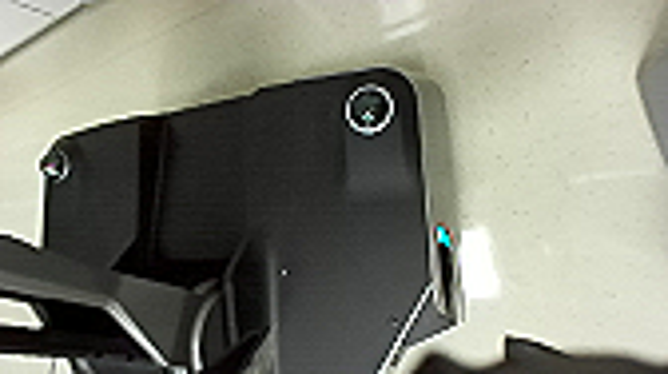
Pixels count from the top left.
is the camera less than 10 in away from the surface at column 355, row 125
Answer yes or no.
No.
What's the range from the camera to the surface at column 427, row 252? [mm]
376 mm.
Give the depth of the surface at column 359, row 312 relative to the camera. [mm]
396 mm.
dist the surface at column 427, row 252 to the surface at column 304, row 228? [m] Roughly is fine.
0.14 m.
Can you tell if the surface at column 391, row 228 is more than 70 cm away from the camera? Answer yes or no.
No.
